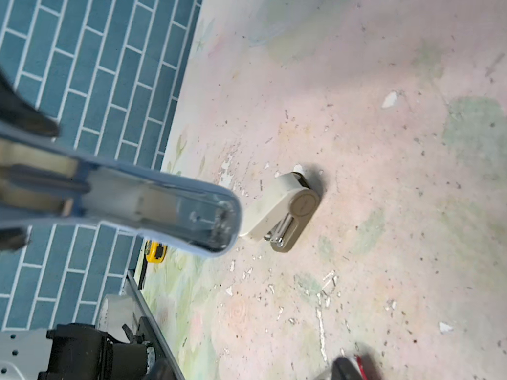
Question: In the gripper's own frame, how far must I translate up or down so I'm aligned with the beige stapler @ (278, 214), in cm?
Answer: It's 4.9 cm down.

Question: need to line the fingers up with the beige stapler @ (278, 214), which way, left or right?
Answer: Confirmed: right.

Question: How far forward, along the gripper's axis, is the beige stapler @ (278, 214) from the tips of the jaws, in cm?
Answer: About 16.3 cm, forward only.

